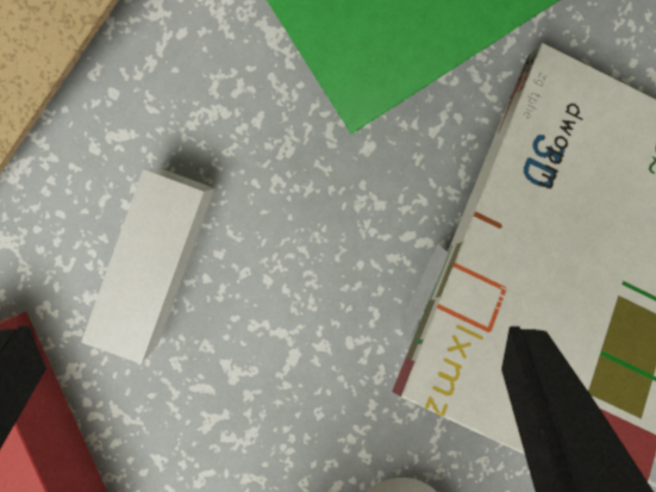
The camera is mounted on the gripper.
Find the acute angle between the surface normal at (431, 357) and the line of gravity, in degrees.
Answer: Roughly 17°.
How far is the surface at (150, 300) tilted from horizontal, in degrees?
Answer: Roughly 0°.
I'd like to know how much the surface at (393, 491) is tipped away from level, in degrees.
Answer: Roughly 90°.
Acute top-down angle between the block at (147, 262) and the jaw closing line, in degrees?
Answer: Roughly 69°.
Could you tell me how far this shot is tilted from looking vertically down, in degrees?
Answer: Roughly 9°.
